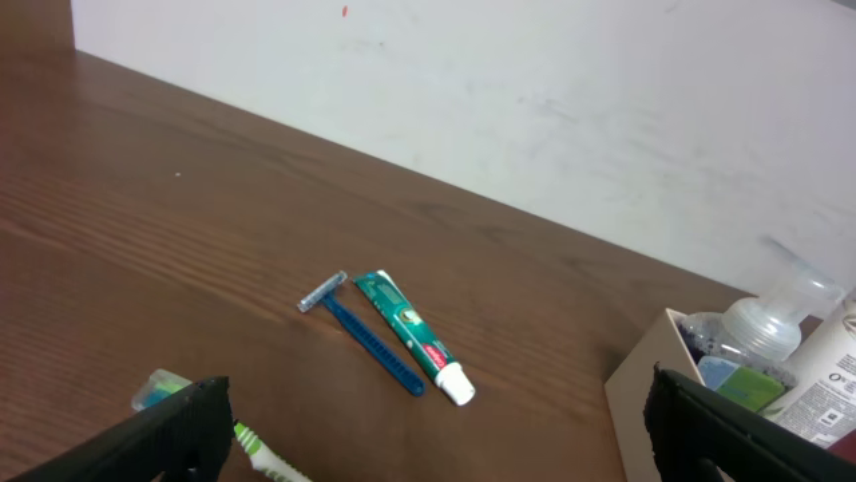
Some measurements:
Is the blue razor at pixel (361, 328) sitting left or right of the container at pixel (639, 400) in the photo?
left
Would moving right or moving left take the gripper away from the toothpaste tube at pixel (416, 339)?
right
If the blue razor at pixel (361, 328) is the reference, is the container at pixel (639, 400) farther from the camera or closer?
closer
